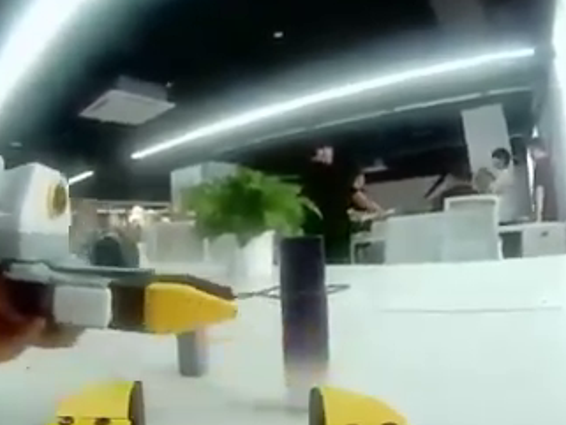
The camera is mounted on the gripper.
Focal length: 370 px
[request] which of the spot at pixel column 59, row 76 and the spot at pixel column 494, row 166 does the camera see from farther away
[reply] The spot at pixel column 494, row 166.
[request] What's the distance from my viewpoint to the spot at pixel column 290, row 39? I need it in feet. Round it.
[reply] 11 feet.
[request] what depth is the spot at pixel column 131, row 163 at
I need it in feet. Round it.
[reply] 18 feet.
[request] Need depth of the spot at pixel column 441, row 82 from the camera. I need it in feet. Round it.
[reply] 13 feet.
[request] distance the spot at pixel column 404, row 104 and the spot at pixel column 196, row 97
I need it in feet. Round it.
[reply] 9 feet.
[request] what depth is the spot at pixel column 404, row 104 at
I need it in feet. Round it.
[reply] 15 feet.
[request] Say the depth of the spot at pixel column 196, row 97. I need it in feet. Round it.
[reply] 14 feet.
